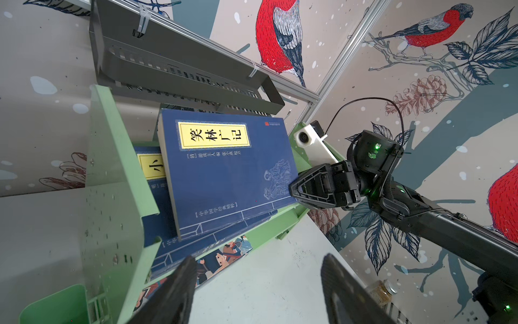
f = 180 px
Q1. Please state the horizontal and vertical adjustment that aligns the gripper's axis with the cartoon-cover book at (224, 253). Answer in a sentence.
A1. Move 6.3 centimetres left and 22.9 centimetres down.

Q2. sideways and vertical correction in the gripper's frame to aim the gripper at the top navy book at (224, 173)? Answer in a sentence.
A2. It's 3.6 centimetres left and 2.1 centimetres down.

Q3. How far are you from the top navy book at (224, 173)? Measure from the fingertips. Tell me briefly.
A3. 12.6 centimetres from the fingertips.

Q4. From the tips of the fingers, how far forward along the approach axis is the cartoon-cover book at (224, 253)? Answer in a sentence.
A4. The cartoon-cover book at (224, 253) is 18.1 centimetres ahead.

